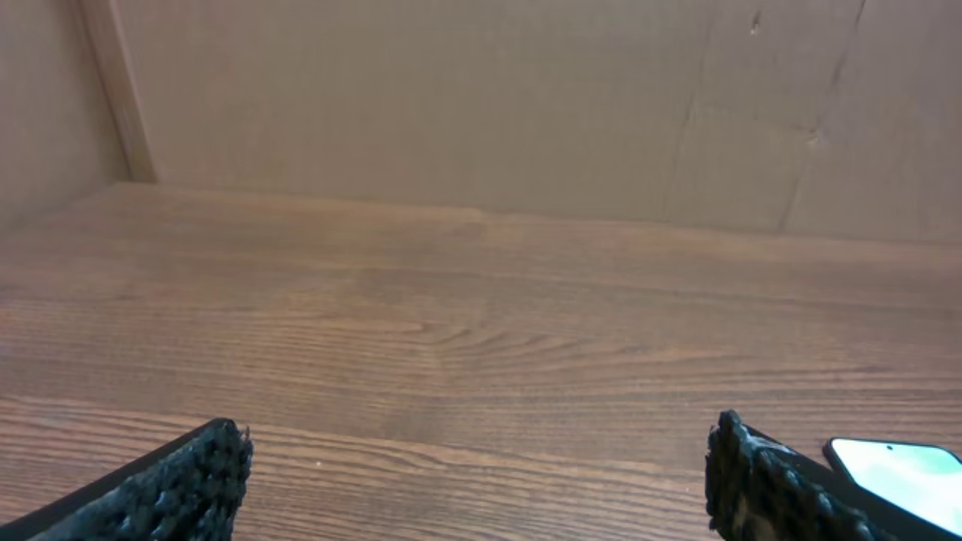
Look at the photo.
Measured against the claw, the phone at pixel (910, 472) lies right.
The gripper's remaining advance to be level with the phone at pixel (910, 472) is 13.9 centimetres.
